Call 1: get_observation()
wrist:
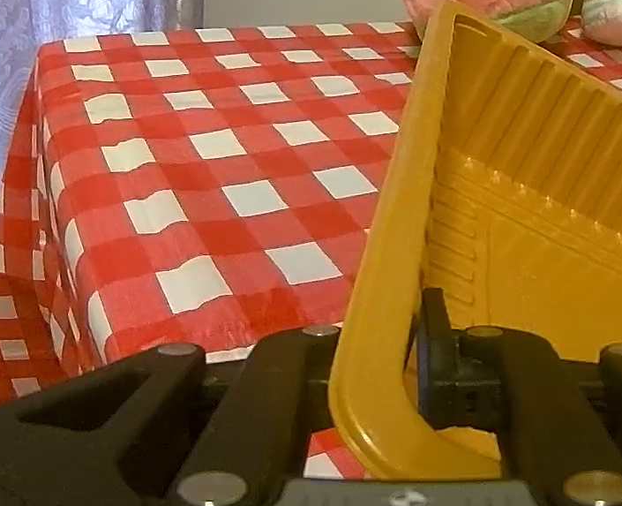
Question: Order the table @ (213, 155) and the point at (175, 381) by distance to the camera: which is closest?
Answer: the point at (175, 381)

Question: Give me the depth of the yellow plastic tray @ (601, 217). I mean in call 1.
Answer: 32.3 centimeters

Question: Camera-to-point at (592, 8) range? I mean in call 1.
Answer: 56.7 centimeters

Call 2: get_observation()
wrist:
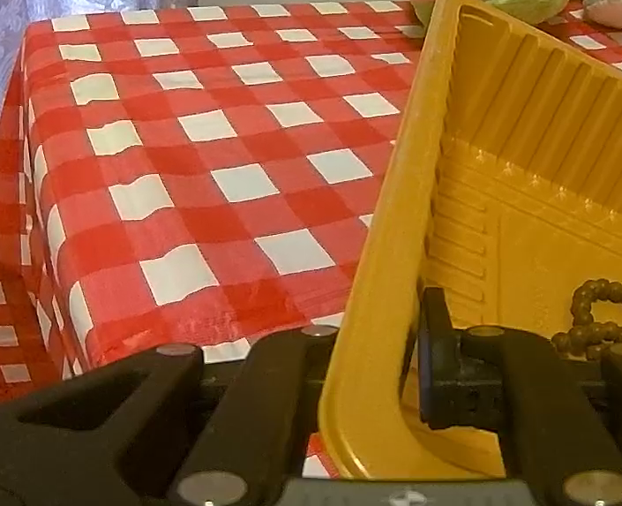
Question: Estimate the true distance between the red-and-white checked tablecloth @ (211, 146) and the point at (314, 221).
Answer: 7.8 centimeters

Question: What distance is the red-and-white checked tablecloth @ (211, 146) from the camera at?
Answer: 34.4 centimeters

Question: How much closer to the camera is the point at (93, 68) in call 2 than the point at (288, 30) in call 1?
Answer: 14.1 centimeters

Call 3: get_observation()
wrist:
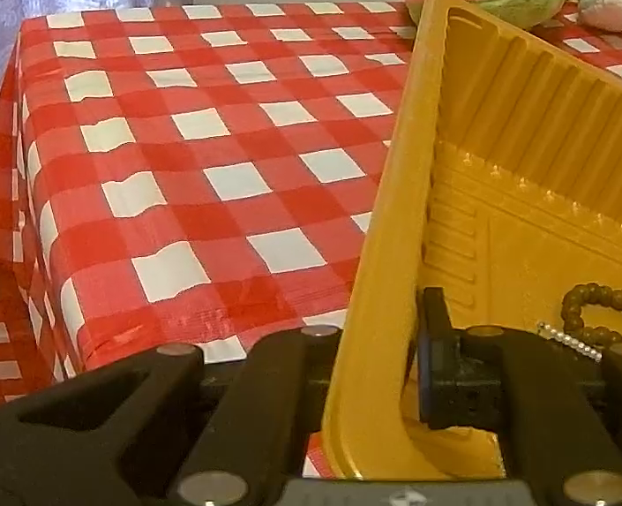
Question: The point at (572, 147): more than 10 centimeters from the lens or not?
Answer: yes

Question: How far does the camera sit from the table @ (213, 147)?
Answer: 34.2 centimeters

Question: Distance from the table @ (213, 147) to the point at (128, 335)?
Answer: 13.5 centimeters

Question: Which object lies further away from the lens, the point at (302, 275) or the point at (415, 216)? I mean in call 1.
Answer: the point at (302, 275)

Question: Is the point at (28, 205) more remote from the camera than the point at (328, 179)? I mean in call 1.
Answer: yes

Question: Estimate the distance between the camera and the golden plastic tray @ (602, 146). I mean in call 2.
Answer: 30.8 centimeters

